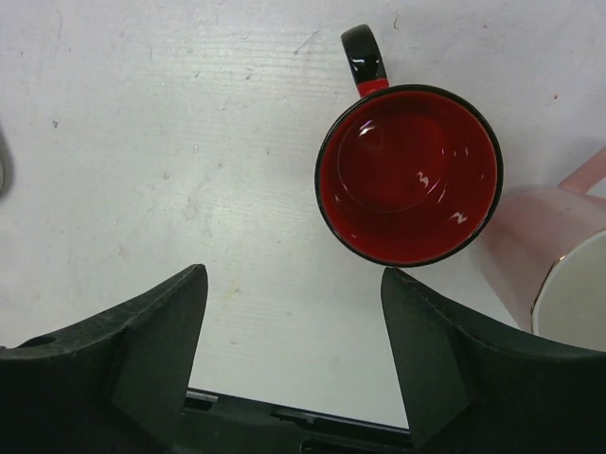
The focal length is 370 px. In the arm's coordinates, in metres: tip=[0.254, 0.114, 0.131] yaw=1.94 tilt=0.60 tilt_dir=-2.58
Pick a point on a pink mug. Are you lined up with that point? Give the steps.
Pink mug: pixel (558, 275)
Where the gripper would land if lowered vertically: (319, 202)
Offset right in the picture ≈ 0.110 m
Offset up in the picture ≈ -0.003 m
Picture right, in the arm's axes = (cos(yaw), sin(yaw)) = (cos(1.94), sin(1.94)) = (-0.361, 0.933)
Picture up, in the arm's axes = (-sin(yaw), cos(yaw)) = (-0.933, -0.361)
Move = offset right × picture right + offset up × picture up = 0.110 × (-0.361, 0.933) + (-0.003) × (-0.933, -0.361) = (-0.037, 0.104) m
New position = tip + move = (0.254, 0.114) + (-0.037, 0.104) = (0.217, 0.218) m
Length of the move = √((-0.037)² + 0.104²) = 0.110 m
Lined up (within 0.02 m)? 0.110 ≥ 0.02, so no
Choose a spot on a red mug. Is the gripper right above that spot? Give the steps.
Red mug: pixel (409, 172)
Where the gripper would land if lowered vertically: (319, 202)
Offset right in the picture ≈ 0.062 m
Offset up in the picture ≈ 0.024 m
Picture right, in the arm's axes = (cos(yaw), sin(yaw)) = (cos(1.94), sin(1.94)) = (-0.361, 0.933)
Picture up, in the arm's axes = (-sin(yaw), cos(yaw)) = (-0.933, -0.361)
Move = offset right × picture right + offset up × picture up = 0.062 × (-0.361, 0.933) + 0.024 × (-0.933, -0.361) = (-0.045, 0.049) m
New position = tip + move = (0.254, 0.114) + (-0.045, 0.049) = (0.209, 0.163) m
Length of the move = √((-0.045)² + 0.049²) = 0.067 m
Lined up (within 0.02 m)? 0.067 ≥ 0.02, so no
